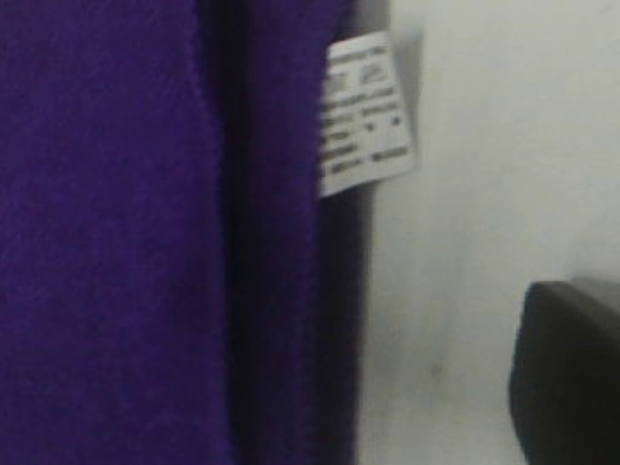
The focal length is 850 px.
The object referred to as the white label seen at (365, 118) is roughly 3 centimeters long.
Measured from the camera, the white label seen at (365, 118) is 17 centimeters away.
